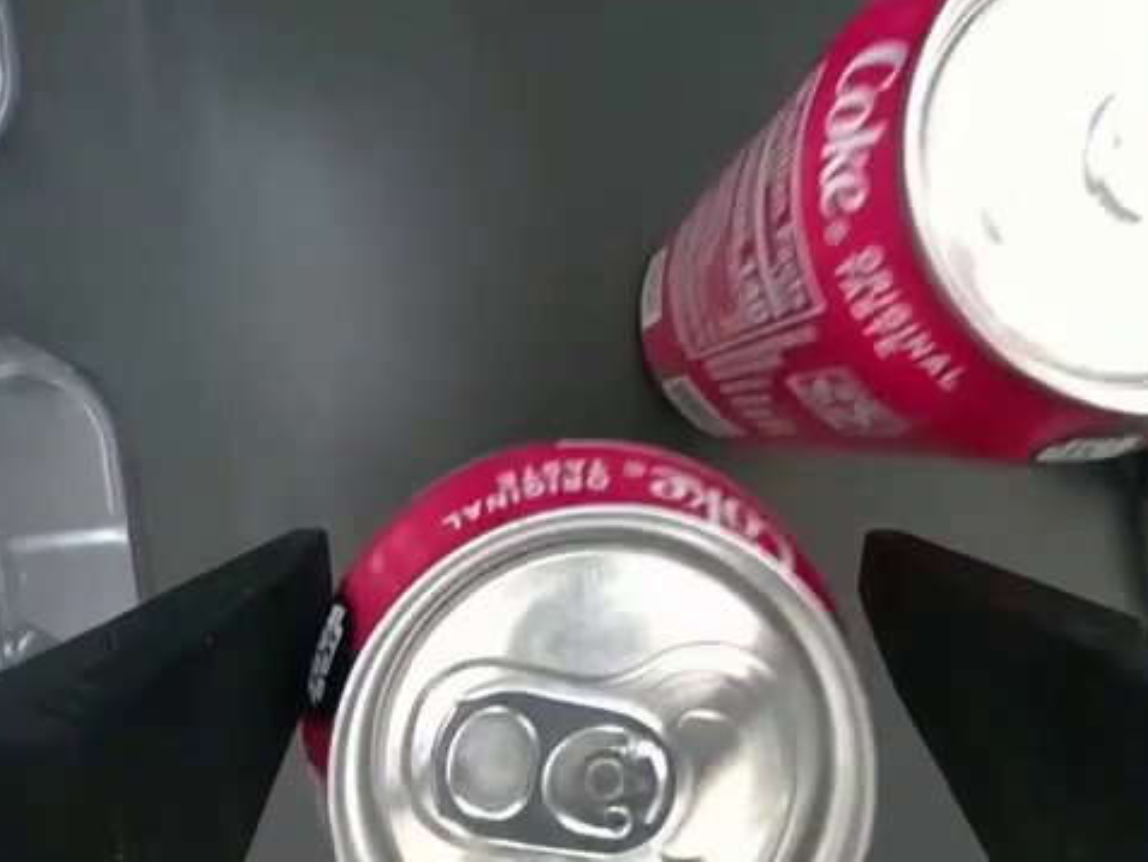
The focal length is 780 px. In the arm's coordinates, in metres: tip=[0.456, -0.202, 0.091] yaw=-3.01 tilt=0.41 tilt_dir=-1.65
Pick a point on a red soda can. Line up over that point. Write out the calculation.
Red soda can: at (576, 697)
Where the gripper would land: (606, 572)
Gap right in the image ≈ -0.010 m
Gap up in the image ≈ -0.006 m
Image right, in the arm's axes = (cos(yaw), sin(yaw)) = (cos(-3.01), sin(-3.01)) = (-0.991, -0.131)
Image up, in the arm's axes = (-sin(yaw), cos(yaw)) = (0.131, -0.991)
Move = gap right · image right + gap up · image up = -0.010 · (-0.991, -0.131) + (-0.006) · (0.131, -0.991) = (0.009, 0.007) m
Target = tip + move = (0.456, -0.202) + (0.009, 0.007) = (0.465, -0.195) m
Distance to move = √(0.009² + 0.007²) = 0.011 m
Already lined up (within 0.02 m)? 0.011 < 0.02, so yes
